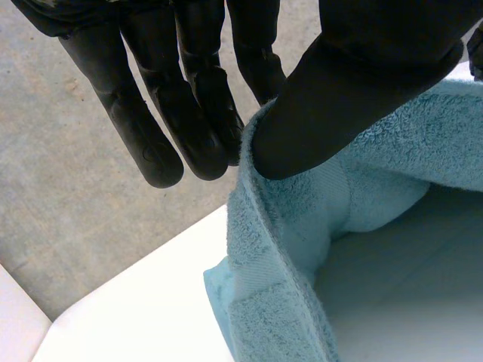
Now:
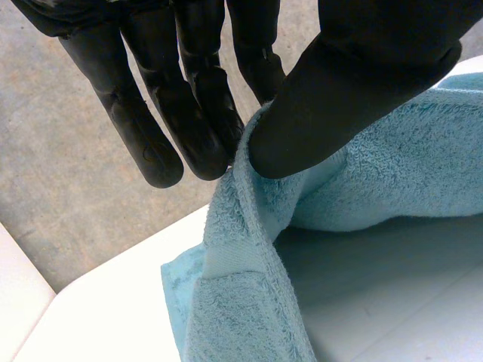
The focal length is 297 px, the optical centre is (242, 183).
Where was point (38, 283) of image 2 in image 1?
[34, 313]
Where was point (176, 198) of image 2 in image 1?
[164, 220]
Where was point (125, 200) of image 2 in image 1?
[115, 226]
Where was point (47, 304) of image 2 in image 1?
[44, 333]
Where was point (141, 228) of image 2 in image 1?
[132, 252]
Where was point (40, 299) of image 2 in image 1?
[36, 329]
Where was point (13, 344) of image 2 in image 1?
out of view
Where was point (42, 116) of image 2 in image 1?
[31, 152]
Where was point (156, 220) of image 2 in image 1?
[146, 243]
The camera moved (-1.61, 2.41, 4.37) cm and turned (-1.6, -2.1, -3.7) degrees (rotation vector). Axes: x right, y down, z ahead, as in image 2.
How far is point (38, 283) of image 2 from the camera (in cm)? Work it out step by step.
Same point in image 1: (34, 313)
Lens distortion: small
Corrected for the turn = (34, 313) rotated by (1.6, 2.1, 3.7) degrees = (45, 287)
Parallax in x = 45 - 38 = 7 px, too small to triangulate
Depth ≈ 58.8 cm
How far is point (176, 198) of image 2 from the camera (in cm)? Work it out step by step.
Same point in image 1: (164, 220)
Lens distortion: small
Corrected for the turn = (164, 220) rotated by (1.6, 2.1, 3.7) degrees = (174, 207)
Parallax in y = 207 - 198 = 9 px, too small to triangulate
Depth ≈ 68.4 cm
